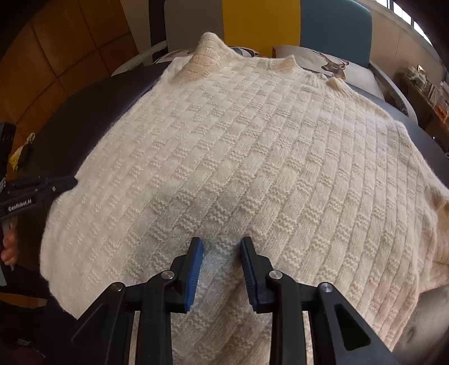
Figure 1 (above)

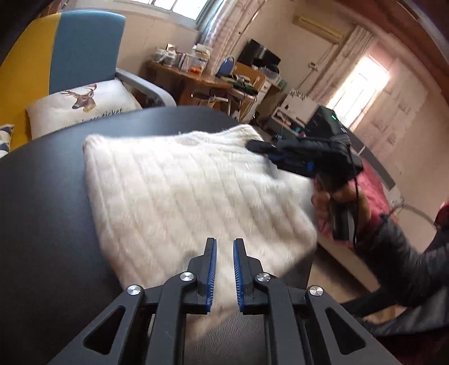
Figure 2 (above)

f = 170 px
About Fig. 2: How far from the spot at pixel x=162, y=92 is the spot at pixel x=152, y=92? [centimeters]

around 4 centimeters

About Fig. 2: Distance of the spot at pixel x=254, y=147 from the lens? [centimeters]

around 24 centimeters

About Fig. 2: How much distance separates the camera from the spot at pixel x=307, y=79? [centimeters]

around 203 centimeters

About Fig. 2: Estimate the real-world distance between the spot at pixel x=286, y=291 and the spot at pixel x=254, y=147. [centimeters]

around 21 centimeters

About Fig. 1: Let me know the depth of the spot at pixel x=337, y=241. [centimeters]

around 11 centimeters

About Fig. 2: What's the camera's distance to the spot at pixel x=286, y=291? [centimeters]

around 6 centimeters

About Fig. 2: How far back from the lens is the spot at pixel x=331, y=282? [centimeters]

around 99 centimeters

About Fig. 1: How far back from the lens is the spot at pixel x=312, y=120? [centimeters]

around 18 centimeters

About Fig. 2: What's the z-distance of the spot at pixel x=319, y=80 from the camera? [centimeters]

around 193 centimeters

